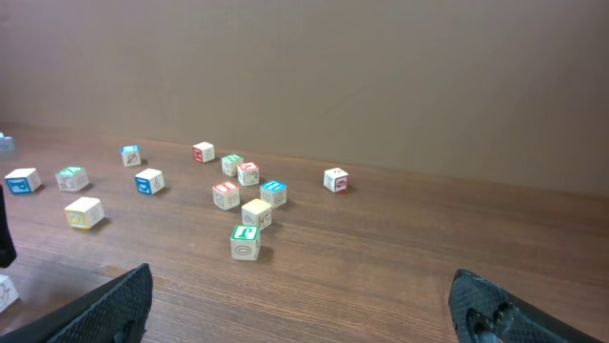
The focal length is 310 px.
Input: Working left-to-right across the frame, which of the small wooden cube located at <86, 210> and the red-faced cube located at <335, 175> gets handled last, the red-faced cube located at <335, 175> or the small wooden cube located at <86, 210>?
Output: the red-faced cube
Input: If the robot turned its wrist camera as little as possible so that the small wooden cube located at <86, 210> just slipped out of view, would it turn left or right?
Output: right
